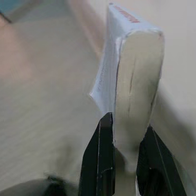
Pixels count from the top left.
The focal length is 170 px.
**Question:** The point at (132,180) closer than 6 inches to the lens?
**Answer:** Yes

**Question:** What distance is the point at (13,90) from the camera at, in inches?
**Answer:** Close to 35.9 inches.

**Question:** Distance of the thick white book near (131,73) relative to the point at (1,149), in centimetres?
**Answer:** Close to 98.8 centimetres.

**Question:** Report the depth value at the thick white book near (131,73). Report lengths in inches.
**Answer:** The camera is 2.4 inches from the thick white book near (131,73).

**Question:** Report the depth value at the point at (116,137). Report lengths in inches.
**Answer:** 2.8 inches, roughly.

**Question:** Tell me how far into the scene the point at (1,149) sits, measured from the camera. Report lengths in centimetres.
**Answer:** 87.1 centimetres from the camera.

